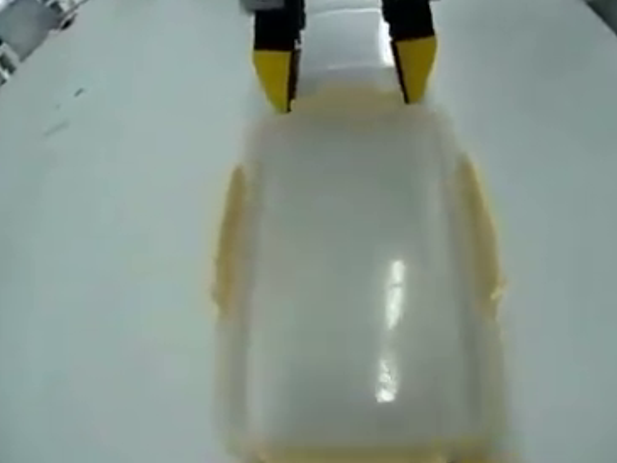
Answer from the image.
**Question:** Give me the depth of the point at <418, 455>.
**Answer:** It's about 4.1 in away.

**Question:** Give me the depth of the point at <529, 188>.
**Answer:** It's about 6.1 in away.

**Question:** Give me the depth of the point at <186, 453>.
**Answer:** It's about 4.8 in away.

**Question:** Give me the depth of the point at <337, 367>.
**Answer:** It's about 5.1 in away.

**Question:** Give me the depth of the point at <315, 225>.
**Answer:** It's about 6.4 in away.

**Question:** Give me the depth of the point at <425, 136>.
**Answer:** It's about 7.2 in away.

